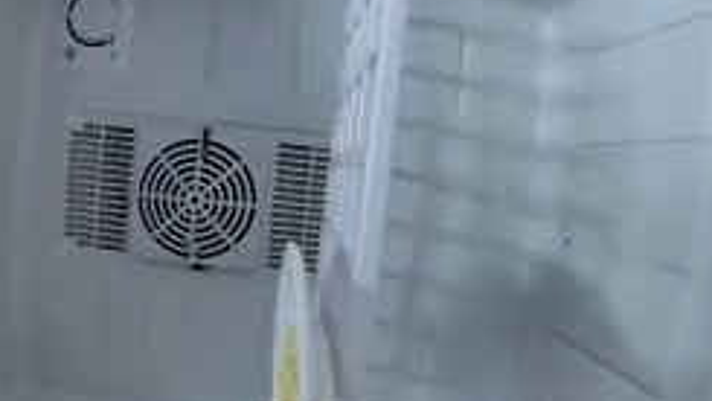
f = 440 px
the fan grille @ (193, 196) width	82 millimeters
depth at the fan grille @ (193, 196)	281 millimeters
